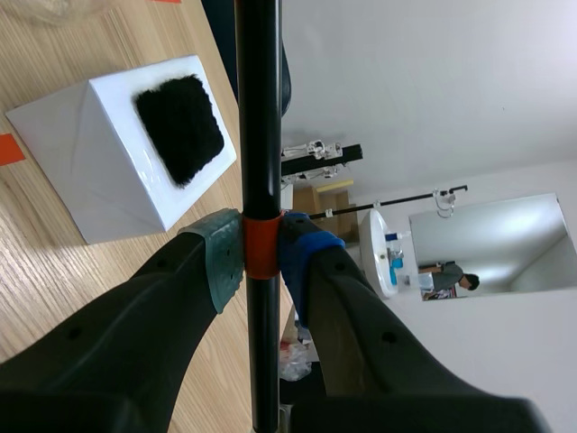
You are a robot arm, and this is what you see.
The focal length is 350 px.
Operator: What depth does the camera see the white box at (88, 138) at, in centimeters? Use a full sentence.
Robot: The white box at (88, 138) is at a depth of 23.2 cm.
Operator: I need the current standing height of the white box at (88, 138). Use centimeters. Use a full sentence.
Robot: The white box at (88, 138) rises 8.4 cm from the table.
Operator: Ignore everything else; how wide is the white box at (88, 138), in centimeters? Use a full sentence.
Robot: For the white box at (88, 138), the width is 10.8 cm.
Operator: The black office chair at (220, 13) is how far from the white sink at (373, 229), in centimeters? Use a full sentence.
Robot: The straight-line distance between the white sink at (373, 229) and the black office chair at (220, 13) is 175.0 cm.
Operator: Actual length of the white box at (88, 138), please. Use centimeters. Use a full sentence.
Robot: Lengthwise, the white box at (88, 138) comes in at around 15.7 cm.
